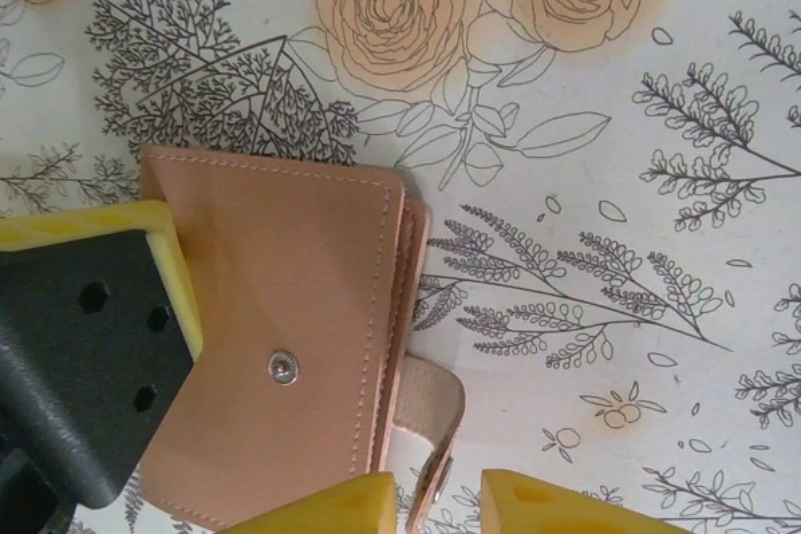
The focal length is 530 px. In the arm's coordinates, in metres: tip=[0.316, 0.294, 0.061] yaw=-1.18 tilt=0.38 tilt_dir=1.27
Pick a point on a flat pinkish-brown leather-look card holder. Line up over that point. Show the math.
Flat pinkish-brown leather-look card holder: at (288, 339)
Going straight down, the gripper lands at: (488, 399)
Gap right in the picture ~ -0.048 m
Gap up in the picture ~ 0.019 m
Picture right, in the arm's axes = (cos(yaw), sin(yaw)) = (cos(-1.18), sin(-1.18)) = (0.381, -0.925)
Picture up, in the arm's axes = (-sin(yaw), cos(yaw)) = (0.925, 0.381)
Move = gap right * picture right + gap up * picture up = -0.048 * (0.381, -0.925) + 0.019 * (0.925, 0.381) = (-0.001, 0.052) m
Goal = tip + move = (0.316, 0.294) + (-0.001, 0.052) = (0.315, 0.346) m
Distance to move = sqrt((-0.001)**2 + 0.052**2) = 0.052 m
Lined up to begin with (within 0.02 m)? 0.052 >= 0.02, so no
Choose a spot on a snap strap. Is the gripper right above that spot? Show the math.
Snap strap: at (431, 420)
Going straight down, the gripper lands at: (488, 399)
Gap right in the picture ~ -0.014 m
Gap up in the picture ~ -0.006 m
Picture right, in the arm's axes = (cos(yaw), sin(yaw)) = (cos(-1.18), sin(-1.18)) = (0.381, -0.925)
Picture up, in the arm's axes = (-sin(yaw), cos(yaw)) = (0.925, 0.381)
Move = gap right * picture right + gap up * picture up = -0.014 * (0.381, -0.925) + (-0.006) * (0.925, 0.381) = (-0.011, 0.011) m
Goal = tip + move = (0.316, 0.294) + (-0.011, 0.011) = (0.305, 0.305) m
Distance to move = sqrt((-0.011)**2 + 0.011**2) = 0.016 m
Lined up (within 0.02 m)? 0.016 < 0.02, so yes
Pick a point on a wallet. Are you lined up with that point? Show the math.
Wallet: at (295, 287)
Going straight down, the gripper lands at: (488, 399)
Gap right in the picture ~ -0.044 m
Gap up in the picture ~ 0.032 m
Picture right, in the arm's axes = (cos(yaw), sin(yaw)) = (cos(-1.18), sin(-1.18)) = (0.381, -0.925)
Picture up, in the arm's axes = (-sin(yaw), cos(yaw)) = (0.925, 0.381)
Move = gap right * picture right + gap up * picture up = -0.044 * (0.381, -0.925) + 0.032 * (0.925, 0.381) = (0.013, 0.053) m
Goal = tip + move = (0.316, 0.294) + (0.013, 0.053) = (0.329, 0.347) m
Distance to move = sqrt(0.013**2 + 0.053**2) = 0.055 m
Lined up (within 0.02 m)? 0.055 >= 0.02, so no
